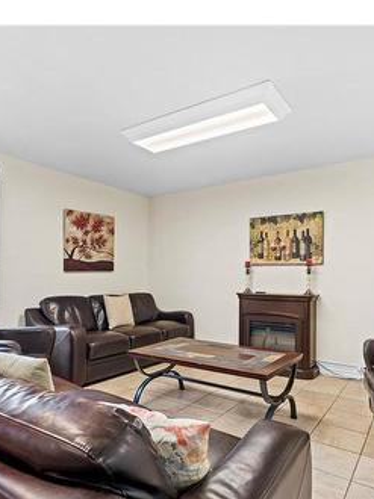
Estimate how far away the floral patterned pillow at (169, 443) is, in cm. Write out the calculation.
Endpoints: (107, 402), (186, 488)
True size ≈ 31.1 cm
Apparent size = sqrt((186 - 107)^2 + (488 - 402)^2) = 117 px
Focal length ≈ 340 px
Distance from the camera = focal length * true size / apparent size = 340 * 31.1 / 117 = 90.4 cm
